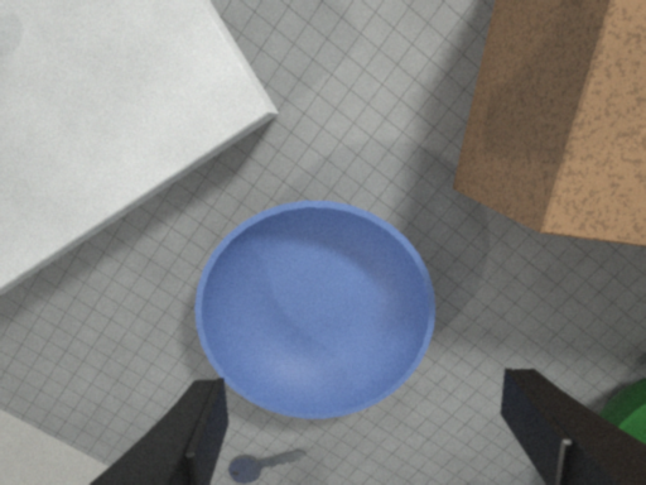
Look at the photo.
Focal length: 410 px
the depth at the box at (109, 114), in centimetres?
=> 15.8
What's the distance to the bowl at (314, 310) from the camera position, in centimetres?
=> 21.9
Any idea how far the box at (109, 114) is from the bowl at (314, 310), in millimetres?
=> 132
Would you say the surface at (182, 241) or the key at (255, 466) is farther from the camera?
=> key at (255, 466)
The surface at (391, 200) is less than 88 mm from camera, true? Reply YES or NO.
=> NO
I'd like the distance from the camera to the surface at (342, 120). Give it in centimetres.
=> 19.5
